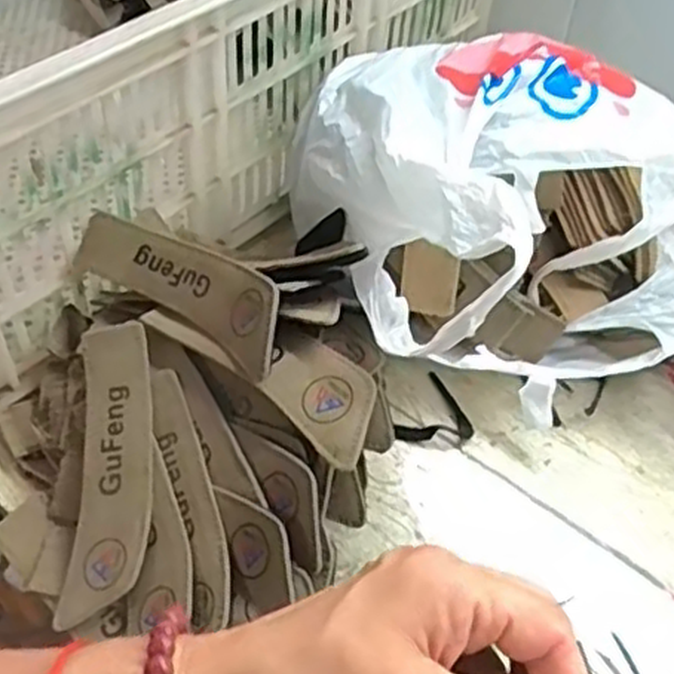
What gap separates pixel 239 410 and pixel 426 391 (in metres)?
0.150

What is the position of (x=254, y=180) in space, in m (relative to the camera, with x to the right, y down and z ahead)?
(-0.060, -0.115, 0.617)

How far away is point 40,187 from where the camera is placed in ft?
1.475

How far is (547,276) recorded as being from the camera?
555 mm

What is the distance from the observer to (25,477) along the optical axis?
480 millimetres

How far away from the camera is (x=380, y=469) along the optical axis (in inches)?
19.56

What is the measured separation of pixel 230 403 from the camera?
1.457ft

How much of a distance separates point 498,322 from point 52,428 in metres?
0.270

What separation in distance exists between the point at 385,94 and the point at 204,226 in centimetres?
16.1

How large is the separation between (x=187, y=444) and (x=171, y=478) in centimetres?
1.9

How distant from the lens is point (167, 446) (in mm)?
439

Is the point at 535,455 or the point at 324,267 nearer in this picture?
the point at 324,267

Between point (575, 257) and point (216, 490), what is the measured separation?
0.272 meters

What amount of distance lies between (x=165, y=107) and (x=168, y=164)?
0.136 ft

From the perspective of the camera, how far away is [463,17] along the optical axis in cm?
74.4

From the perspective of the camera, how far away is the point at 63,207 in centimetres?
46.6

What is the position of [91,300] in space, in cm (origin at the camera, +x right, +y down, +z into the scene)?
(-15.4, -2.3, 52.8)

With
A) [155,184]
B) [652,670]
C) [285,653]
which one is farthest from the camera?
[155,184]

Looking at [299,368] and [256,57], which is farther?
[256,57]

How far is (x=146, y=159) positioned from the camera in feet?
1.644

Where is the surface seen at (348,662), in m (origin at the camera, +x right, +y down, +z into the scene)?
(0.003, 0.088, 0.224)

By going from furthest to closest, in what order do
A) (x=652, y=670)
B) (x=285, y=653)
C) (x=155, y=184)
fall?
(x=155, y=184)
(x=652, y=670)
(x=285, y=653)
